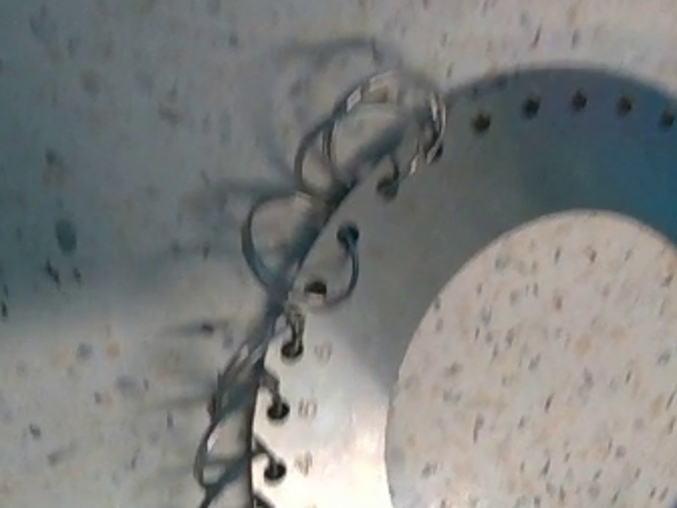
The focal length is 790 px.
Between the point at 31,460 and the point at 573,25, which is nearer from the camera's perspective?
the point at 31,460

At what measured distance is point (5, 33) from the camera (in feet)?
0.389

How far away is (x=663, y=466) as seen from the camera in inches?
7.25

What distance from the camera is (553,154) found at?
0.162 m

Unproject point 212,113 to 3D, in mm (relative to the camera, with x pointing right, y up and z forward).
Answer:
(-22, 24, 134)

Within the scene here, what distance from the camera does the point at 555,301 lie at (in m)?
0.167

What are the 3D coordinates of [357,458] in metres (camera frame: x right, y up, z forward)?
(0.003, -0.039, 0.151)

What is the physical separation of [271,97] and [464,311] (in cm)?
5.7

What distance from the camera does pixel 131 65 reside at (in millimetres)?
127

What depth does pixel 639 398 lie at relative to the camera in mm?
179

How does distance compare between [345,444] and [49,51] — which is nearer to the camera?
[49,51]

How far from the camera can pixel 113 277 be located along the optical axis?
129 millimetres

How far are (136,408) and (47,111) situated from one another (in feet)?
0.171

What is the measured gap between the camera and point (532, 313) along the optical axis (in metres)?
0.165

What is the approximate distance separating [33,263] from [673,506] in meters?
0.152

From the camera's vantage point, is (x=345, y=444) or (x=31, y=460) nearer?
(x=31, y=460)

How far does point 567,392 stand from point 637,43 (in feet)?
0.241
